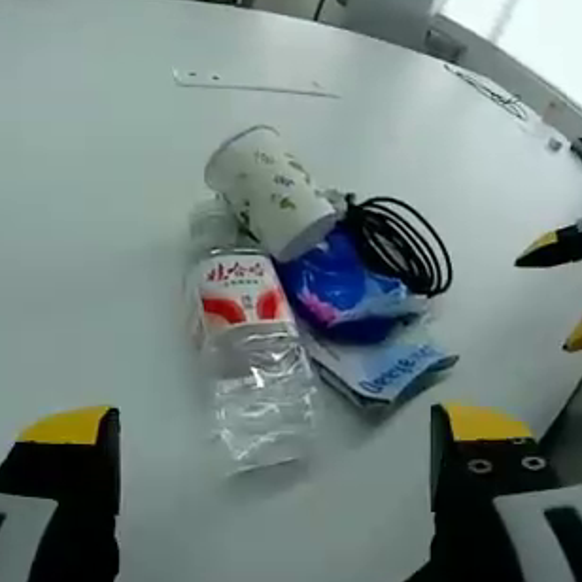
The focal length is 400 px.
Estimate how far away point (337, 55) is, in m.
0.892
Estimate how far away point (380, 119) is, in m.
0.639
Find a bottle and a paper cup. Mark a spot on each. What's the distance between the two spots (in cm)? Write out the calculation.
Bottle: pixel (257, 373), depth ≈ 18.8 cm
Paper cup: pixel (254, 172), depth ≈ 26.0 cm
Gap across the image ≈ 10.9 cm
Depth gap = 26.0 - 18.8 = 7.2 cm
Distance = √(gap across the image² + depth gap²) = √(10.9² + 7.2²) = 13.1 cm
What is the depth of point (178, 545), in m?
0.148
